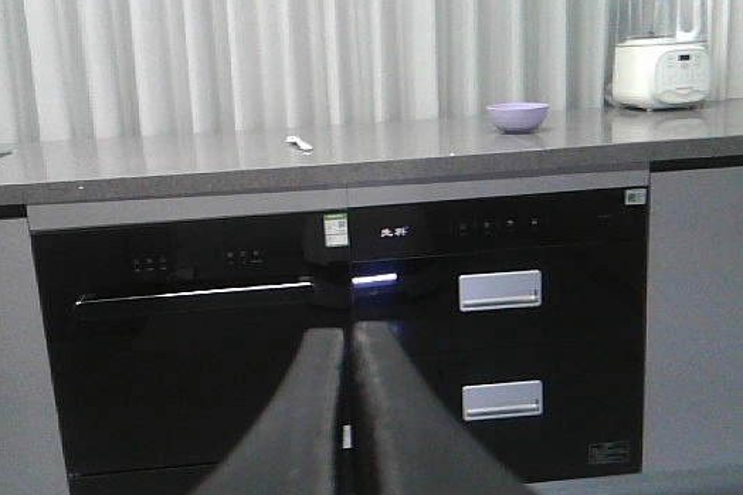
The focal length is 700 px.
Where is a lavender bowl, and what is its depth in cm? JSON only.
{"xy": [518, 117], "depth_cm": 149.9}
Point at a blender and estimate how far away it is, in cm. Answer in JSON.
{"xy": [660, 34], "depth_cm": 181.4}
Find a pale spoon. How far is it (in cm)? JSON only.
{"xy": [299, 141], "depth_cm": 154.1}
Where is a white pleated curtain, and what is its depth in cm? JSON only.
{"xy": [261, 0], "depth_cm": 186.4}
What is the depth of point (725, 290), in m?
1.412
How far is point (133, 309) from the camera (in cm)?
132.3
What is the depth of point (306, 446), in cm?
8.0
